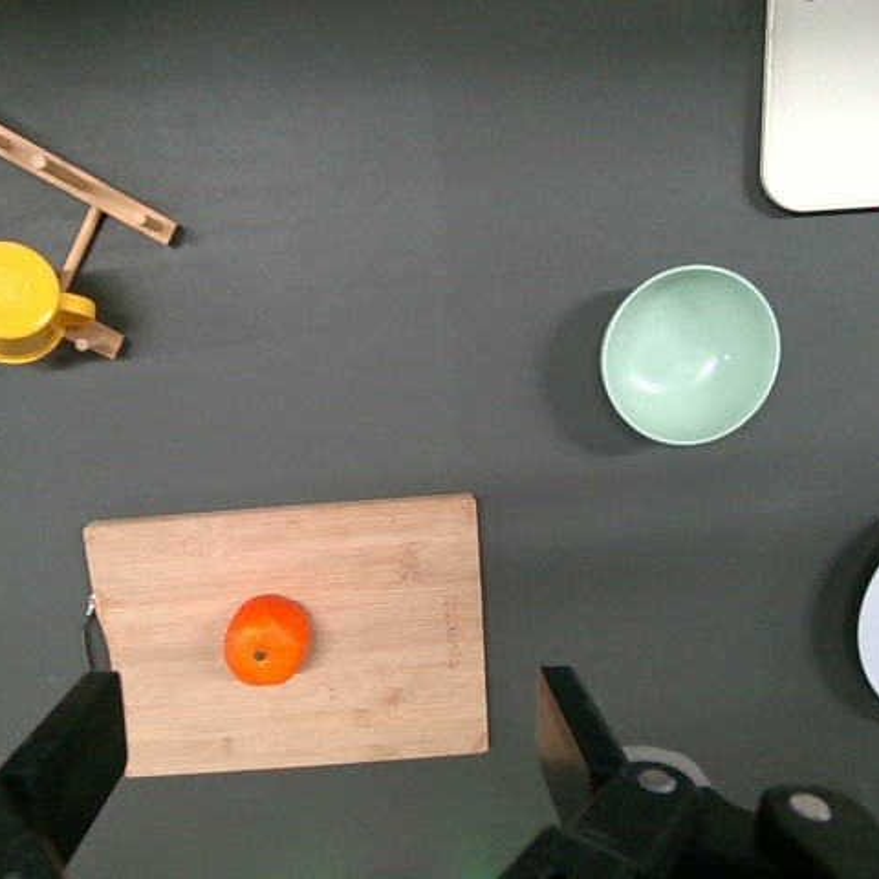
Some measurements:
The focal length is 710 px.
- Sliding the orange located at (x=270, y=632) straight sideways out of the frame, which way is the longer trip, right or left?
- right
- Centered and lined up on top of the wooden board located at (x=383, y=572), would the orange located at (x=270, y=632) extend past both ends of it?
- no
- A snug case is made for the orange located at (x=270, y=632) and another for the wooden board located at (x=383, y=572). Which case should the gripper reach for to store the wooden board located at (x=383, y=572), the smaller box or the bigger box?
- the bigger box
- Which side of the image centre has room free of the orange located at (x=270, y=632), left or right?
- right
